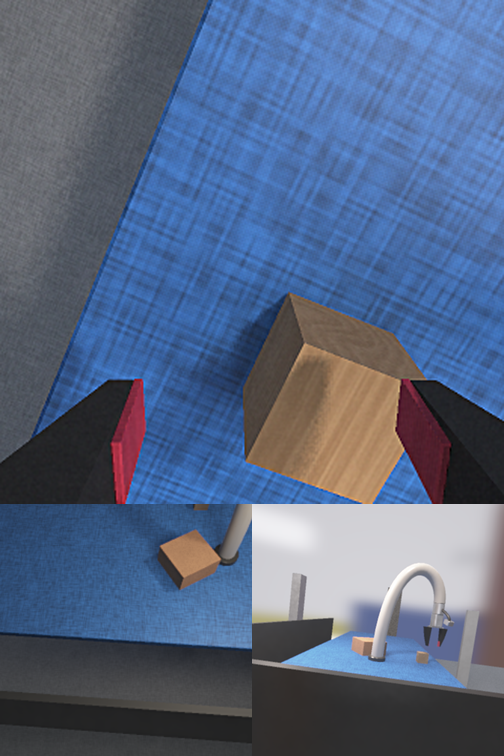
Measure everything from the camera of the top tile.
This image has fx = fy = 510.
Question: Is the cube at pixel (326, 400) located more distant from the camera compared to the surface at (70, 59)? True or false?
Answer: False

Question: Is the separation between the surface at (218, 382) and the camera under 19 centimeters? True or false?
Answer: False

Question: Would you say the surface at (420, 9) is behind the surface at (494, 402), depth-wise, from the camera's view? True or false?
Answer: False

